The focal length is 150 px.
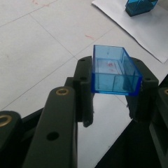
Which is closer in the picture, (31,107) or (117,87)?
(117,87)

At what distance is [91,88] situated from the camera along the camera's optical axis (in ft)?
0.286

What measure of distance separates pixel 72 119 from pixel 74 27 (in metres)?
0.189

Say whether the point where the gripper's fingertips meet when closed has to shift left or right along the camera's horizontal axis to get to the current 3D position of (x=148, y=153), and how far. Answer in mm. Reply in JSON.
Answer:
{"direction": "right", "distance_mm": 58}

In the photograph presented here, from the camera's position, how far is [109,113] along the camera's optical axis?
177 millimetres

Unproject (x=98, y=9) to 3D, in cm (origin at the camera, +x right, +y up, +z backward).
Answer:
(2.5, 12.2, -24.7)

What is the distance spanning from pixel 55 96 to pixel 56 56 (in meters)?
0.131

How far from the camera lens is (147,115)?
89 millimetres

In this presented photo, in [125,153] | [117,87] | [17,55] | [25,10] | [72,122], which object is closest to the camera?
[72,122]

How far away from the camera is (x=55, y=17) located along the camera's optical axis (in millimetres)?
227

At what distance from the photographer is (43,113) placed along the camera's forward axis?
0.218ft

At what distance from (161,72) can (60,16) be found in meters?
0.170

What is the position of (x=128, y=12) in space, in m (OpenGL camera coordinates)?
(0.074, 0.118, -0.245)

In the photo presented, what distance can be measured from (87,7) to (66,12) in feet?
0.120

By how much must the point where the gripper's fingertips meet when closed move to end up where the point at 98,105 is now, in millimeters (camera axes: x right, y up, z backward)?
(3, -30, -73)

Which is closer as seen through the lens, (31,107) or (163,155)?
(163,155)

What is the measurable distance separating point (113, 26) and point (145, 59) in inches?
2.90

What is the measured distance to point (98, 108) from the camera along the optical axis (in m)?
0.178

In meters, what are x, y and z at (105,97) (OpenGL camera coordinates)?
(0.027, -0.017, -0.185)

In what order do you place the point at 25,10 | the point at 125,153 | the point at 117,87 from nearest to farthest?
the point at 117,87 < the point at 125,153 < the point at 25,10

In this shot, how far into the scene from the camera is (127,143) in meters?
0.166

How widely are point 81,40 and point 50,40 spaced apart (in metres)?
0.043

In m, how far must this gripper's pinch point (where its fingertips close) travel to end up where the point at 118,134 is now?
0.091

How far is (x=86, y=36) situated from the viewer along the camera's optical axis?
0.220m

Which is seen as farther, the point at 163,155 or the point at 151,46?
the point at 151,46

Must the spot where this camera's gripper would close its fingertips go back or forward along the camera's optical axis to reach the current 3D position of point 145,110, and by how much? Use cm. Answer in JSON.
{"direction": "back", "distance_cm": 1.9}

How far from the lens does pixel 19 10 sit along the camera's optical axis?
22.2cm
